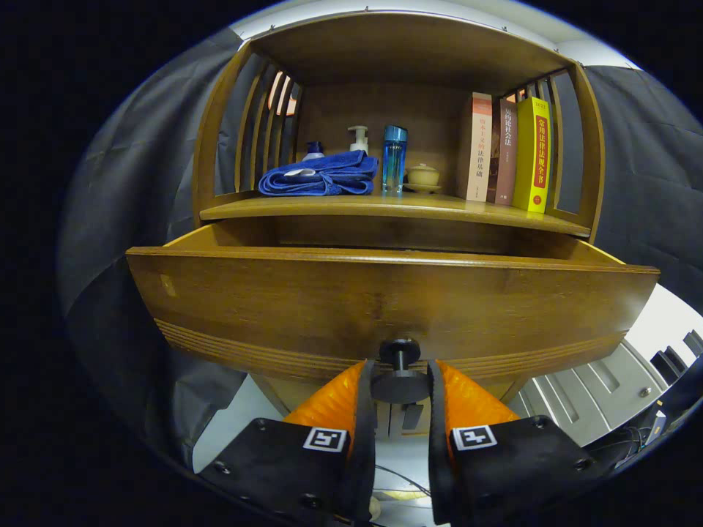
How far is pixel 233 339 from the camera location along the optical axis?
0.171 metres

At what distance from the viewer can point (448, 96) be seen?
0.450 meters

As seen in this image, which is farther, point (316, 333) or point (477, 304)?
point (316, 333)

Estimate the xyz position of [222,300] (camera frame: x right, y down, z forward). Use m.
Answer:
(-0.097, 0.029, 0.157)

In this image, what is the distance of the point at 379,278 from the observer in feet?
0.429

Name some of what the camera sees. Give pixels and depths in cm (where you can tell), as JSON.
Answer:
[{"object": "pump dispenser", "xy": [359, 137], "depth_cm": 51.1}, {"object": "folded blue towel", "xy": [318, 176], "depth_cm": 34.4}, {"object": "drawer knob", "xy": [400, 373]}, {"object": "blue bottle", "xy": [394, 157], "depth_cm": 49.8}, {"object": "small lidded cup", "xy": [423, 176], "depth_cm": 47.9}]

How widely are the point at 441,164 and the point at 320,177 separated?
360mm

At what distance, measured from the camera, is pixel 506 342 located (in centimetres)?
13.7

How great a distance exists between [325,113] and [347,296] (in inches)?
24.18

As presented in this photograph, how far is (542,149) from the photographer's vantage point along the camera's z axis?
280 mm

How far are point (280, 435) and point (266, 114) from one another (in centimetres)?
54.8

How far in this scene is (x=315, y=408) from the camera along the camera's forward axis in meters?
0.086

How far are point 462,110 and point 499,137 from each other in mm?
161

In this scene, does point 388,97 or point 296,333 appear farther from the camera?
point 388,97

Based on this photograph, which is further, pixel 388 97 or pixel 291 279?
pixel 388 97

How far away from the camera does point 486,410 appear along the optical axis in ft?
0.221

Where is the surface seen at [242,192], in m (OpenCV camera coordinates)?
(-0.200, -0.143, 0.382)

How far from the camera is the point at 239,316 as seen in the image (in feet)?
0.525
